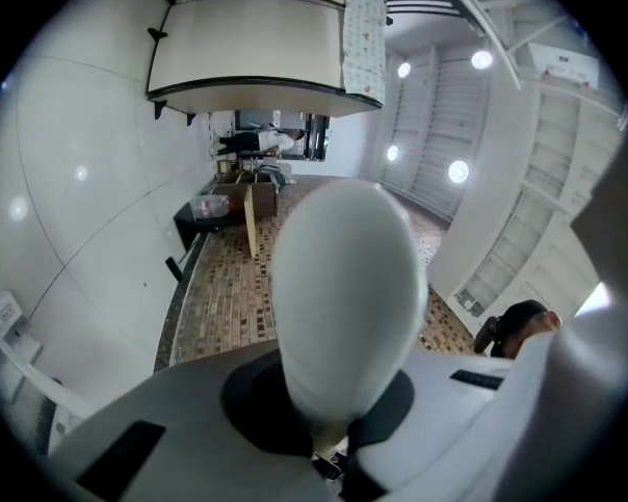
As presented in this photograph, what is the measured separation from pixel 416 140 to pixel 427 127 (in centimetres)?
64.2

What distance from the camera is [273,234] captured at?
2.001 metres

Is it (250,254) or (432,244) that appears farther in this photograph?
(432,244)

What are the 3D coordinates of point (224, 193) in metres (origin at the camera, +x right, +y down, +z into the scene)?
(-1.161, -0.744, 1.796)

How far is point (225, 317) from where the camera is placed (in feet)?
3.305

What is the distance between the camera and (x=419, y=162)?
445.3 cm

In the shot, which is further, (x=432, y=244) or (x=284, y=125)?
(x=284, y=125)

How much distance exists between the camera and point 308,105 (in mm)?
1229

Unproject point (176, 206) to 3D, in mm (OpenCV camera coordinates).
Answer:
(-1325, -434, 1185)

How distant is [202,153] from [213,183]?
51.2 centimetres

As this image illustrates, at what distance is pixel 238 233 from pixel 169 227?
2.959 ft

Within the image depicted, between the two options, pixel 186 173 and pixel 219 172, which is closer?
pixel 186 173

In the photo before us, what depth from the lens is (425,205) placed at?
4251 millimetres

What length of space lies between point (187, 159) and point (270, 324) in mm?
1965

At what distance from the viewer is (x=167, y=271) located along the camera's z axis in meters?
1.007

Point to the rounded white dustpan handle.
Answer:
[341,291]

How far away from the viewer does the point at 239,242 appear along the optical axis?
5.822 ft

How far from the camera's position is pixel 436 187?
13.414 feet

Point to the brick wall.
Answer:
(237, 291)
